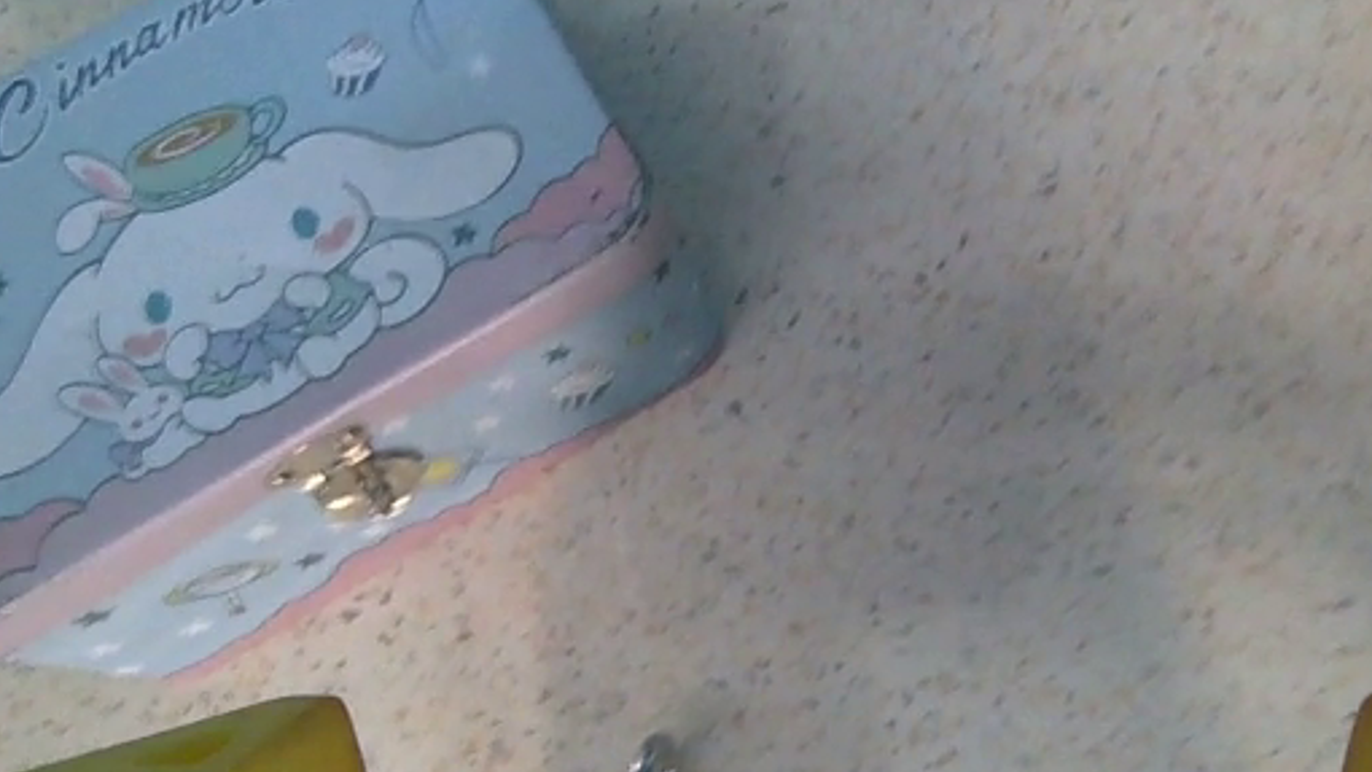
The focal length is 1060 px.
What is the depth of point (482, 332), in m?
0.208
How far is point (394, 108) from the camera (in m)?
0.228
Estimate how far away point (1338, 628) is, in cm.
23.4
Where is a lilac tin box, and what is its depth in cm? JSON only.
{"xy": [326, 262], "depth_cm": 21.6}
